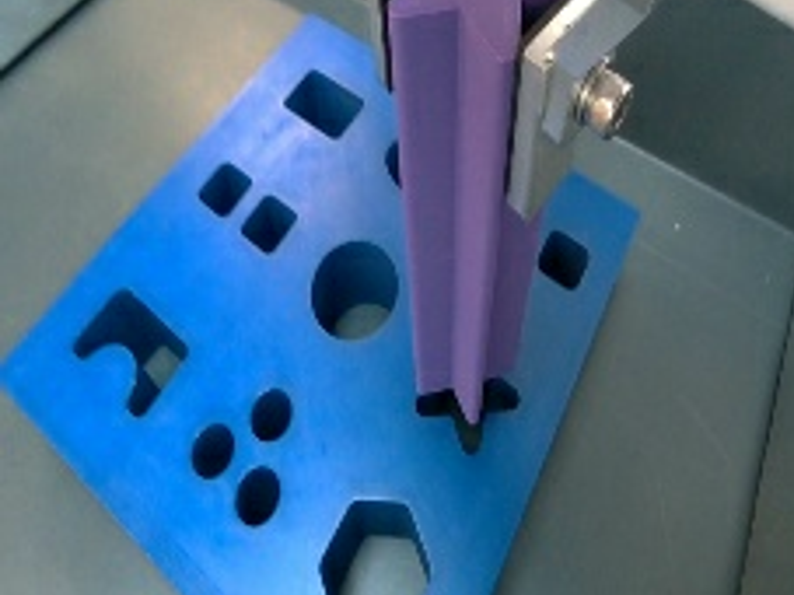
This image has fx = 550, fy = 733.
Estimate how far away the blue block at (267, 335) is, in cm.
25.6
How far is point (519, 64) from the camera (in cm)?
11.5
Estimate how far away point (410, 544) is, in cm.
26.2
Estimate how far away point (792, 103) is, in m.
0.301
